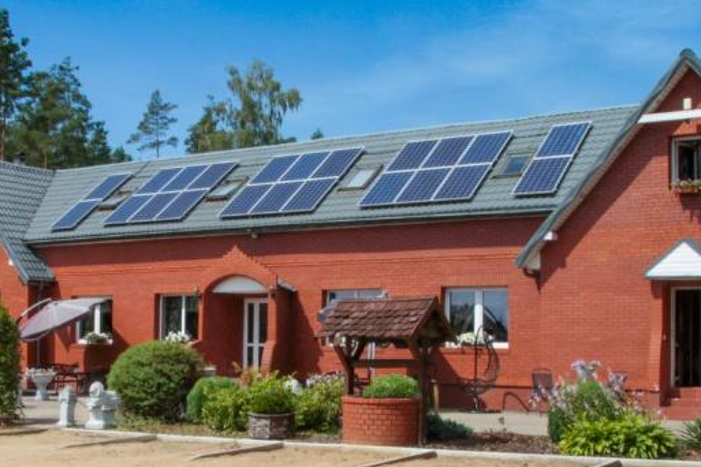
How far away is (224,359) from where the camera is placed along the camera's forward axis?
26.0 metres

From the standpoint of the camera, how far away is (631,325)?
67.7 feet

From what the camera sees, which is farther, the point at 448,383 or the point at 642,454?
the point at 448,383

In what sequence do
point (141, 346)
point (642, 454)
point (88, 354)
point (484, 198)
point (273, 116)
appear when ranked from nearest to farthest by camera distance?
point (642, 454) < point (141, 346) < point (484, 198) < point (88, 354) < point (273, 116)

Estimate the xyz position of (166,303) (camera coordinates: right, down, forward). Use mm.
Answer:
(-4707, 1790, 27642)

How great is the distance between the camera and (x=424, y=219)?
77.4 ft

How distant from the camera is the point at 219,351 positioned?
25945 millimetres

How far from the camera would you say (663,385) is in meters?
19.9

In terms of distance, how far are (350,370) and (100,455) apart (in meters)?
3.90

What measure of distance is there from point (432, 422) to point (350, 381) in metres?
1.36

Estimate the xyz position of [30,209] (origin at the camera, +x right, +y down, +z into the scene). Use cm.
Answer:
(-929, -70, 3144)

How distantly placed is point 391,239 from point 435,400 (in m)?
4.06

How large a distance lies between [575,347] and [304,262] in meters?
7.02

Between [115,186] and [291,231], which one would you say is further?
[115,186]

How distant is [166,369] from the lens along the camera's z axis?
61.5 ft

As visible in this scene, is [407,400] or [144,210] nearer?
[407,400]

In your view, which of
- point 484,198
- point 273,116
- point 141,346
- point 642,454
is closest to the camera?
point 642,454

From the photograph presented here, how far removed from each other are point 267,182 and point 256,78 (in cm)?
2647

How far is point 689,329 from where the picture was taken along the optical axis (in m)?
20.8

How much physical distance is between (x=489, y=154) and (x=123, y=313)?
33.4 ft

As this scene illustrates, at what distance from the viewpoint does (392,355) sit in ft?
77.8

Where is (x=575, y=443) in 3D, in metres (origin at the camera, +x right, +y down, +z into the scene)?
(2.88, 2.69, 14.04)

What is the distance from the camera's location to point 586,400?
14.6 m
